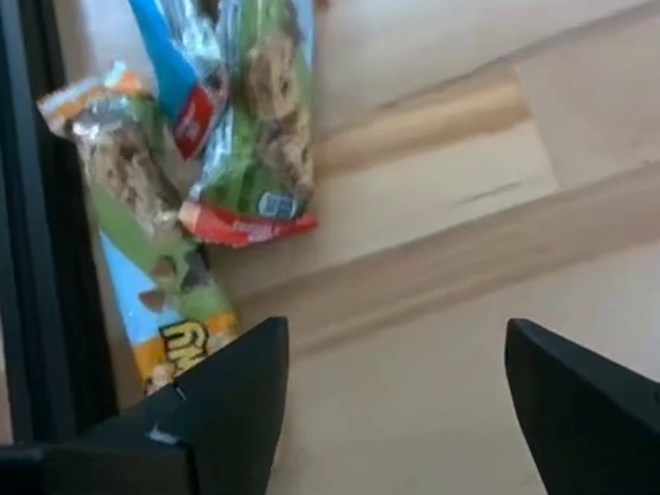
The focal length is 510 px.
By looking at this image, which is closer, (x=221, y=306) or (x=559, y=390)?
(x=559, y=390)

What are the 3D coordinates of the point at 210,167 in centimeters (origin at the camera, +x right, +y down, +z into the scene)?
(-3.5, -2.3, 15.1)

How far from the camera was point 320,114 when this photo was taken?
169mm

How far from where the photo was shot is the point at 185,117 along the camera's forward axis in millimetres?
160

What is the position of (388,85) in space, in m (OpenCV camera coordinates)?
(0.019, -0.053, 0.166)

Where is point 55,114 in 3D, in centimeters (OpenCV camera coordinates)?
(-8.8, -4.3, 16.8)

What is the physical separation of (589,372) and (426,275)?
0.076 meters

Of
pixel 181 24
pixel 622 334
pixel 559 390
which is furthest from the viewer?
pixel 181 24

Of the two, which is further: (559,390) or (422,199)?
(422,199)

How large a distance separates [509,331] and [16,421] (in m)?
0.138

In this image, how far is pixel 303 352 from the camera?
15.3 cm

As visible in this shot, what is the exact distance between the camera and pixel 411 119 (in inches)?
6.37

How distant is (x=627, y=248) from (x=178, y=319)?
128 millimetres

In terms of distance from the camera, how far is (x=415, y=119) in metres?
0.162

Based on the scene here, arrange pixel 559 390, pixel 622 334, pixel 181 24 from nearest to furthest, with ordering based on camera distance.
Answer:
pixel 559 390 → pixel 622 334 → pixel 181 24

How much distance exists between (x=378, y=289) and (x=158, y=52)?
0.324 ft

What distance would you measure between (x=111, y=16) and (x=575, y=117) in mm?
170

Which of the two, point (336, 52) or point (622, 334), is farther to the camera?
point (336, 52)

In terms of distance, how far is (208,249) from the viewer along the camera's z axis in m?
0.166

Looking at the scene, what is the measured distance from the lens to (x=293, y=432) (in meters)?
0.148

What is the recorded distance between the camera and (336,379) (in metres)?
0.149

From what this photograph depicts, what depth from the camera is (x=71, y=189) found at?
16.8 cm

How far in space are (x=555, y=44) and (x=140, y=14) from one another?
131 millimetres
